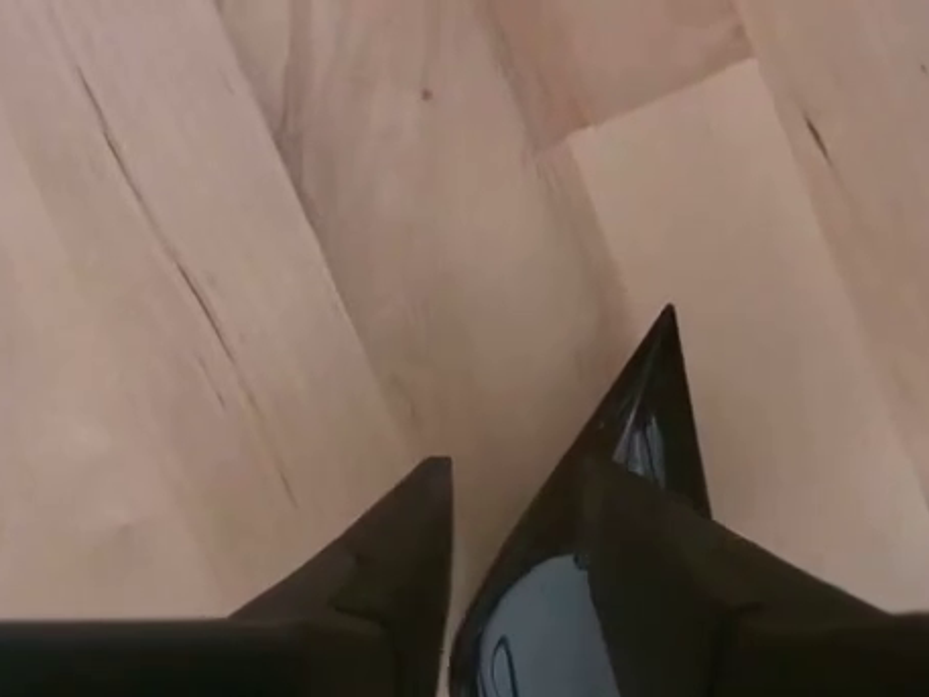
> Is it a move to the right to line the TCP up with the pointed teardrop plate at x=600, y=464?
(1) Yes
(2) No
1
